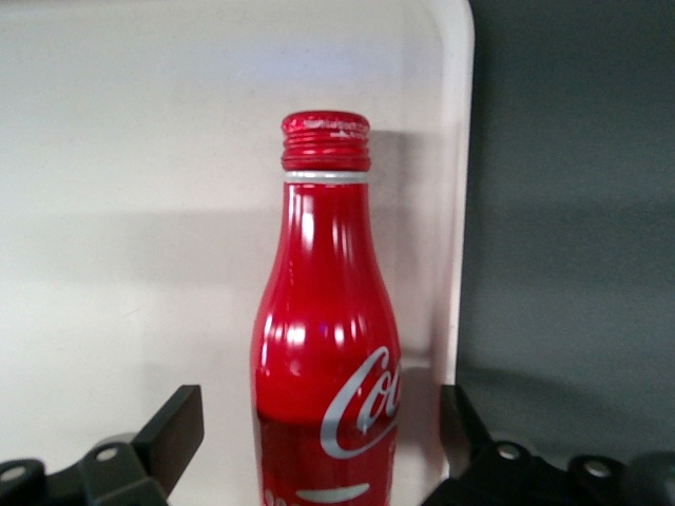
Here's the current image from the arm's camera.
Camera distance of the point at (451, 45)? About 14.7 centimetres from the camera.
Give me the range from the camera to the point at (287, 62). The depth is 15.9 centimetres.
Tell me if the point at (551, 175) is nearer to the camera than 30 centimetres. Yes
Range to the point at (288, 403)? Estimated at 12.7 centimetres.
What depth does the camera see the point at (515, 196) at? 15.1 centimetres from the camera.
